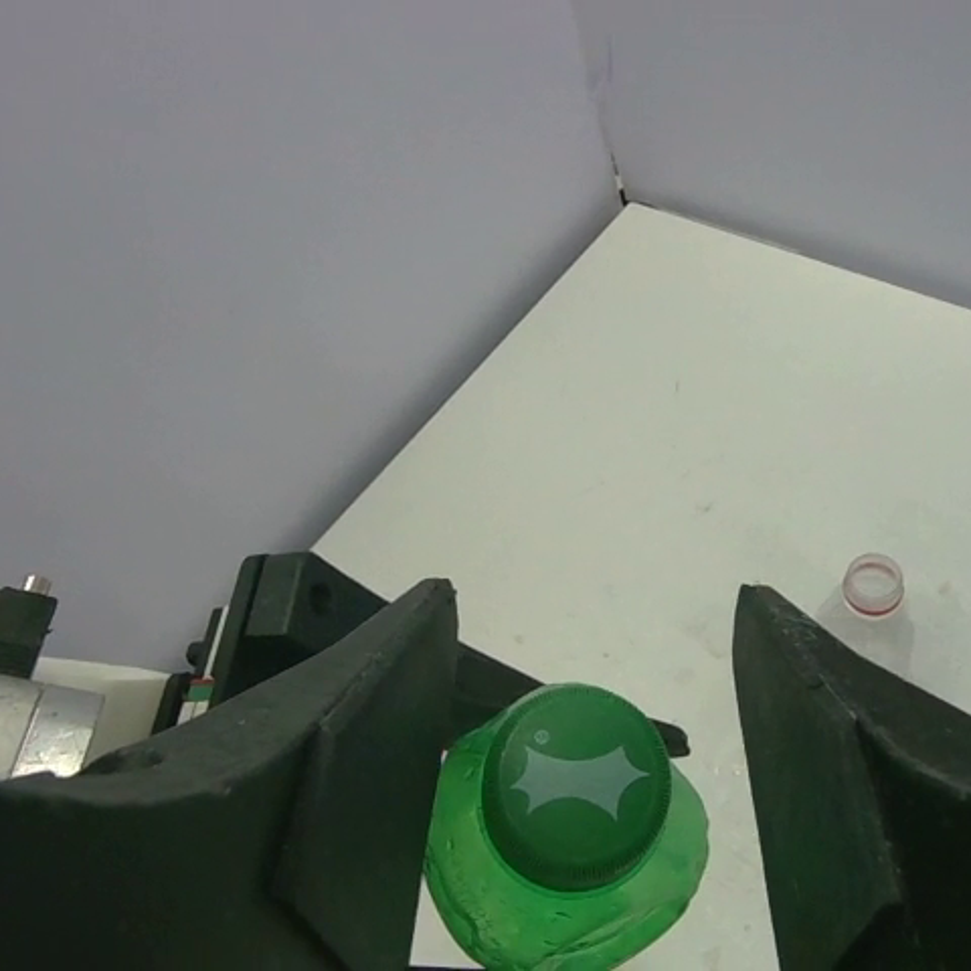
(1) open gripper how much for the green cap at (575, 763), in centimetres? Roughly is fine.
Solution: For the green cap at (575, 763), the width is 3 cm.
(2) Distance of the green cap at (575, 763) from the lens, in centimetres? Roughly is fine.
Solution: The green cap at (575, 763) appears at a camera distance of 14 cm.
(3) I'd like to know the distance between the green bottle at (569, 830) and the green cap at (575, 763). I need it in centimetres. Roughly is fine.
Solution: distance from the green bottle at (569, 830) to the green cap at (575, 763) is roughly 1 cm
